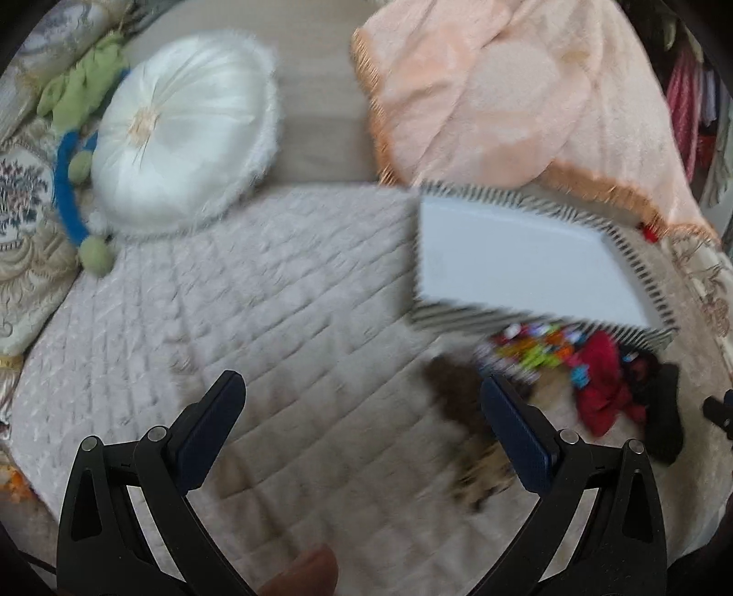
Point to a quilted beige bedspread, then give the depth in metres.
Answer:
(257, 294), 0.266 metres

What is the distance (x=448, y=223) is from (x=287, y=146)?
330 mm

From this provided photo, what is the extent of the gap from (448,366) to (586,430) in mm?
136

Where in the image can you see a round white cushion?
(183, 129)

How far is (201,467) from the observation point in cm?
6.5

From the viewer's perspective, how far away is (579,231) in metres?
0.34

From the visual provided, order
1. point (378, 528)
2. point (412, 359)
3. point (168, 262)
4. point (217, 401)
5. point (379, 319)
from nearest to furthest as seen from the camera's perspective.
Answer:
point (217, 401), point (378, 528), point (412, 359), point (379, 319), point (168, 262)

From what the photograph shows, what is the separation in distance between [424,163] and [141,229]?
18.44 inches

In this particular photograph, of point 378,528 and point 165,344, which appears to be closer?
point 378,528

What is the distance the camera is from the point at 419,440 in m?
0.17

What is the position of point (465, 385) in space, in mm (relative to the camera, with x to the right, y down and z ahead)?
(65, 54, 166)

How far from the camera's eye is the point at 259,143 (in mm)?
337

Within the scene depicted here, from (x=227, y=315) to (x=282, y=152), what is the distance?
0.36m

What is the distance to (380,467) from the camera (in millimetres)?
153

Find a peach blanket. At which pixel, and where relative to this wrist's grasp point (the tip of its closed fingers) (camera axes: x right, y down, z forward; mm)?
[504, 87], offset (230, -381, 188)

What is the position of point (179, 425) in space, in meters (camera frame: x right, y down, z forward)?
(-0.057, 0.039, 0.068)

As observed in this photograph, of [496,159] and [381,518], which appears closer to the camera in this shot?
[381,518]

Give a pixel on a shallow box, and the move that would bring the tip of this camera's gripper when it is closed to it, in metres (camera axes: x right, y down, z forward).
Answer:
(527,257), offset (0.198, -0.087, 0.166)

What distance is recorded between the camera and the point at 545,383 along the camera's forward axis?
0.518 ft

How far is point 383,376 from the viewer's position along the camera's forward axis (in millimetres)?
202

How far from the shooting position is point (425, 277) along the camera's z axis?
27.2 centimetres
